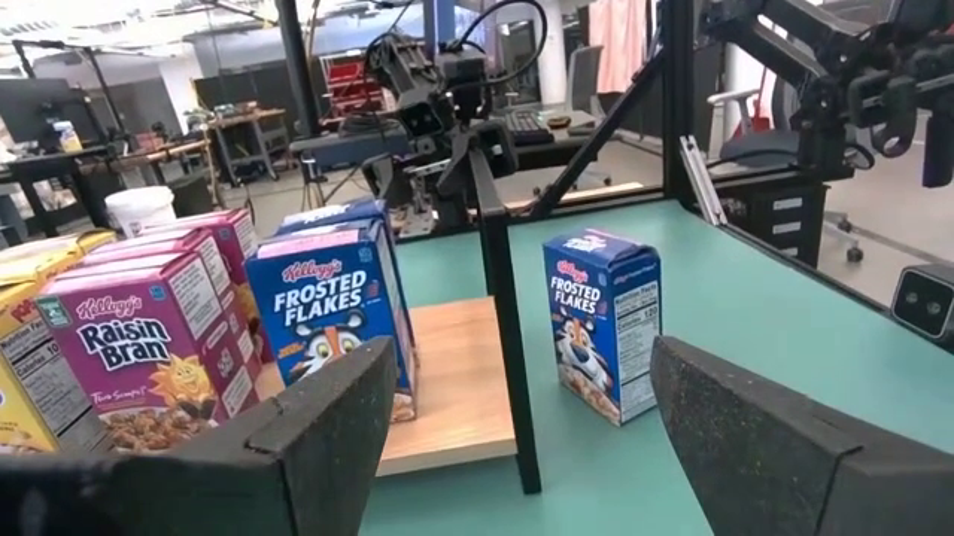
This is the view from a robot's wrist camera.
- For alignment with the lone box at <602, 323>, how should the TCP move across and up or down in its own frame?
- Go 70 millimetres right and 86 millimetres down.
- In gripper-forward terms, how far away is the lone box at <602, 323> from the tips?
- Around 193 millimetres forward.
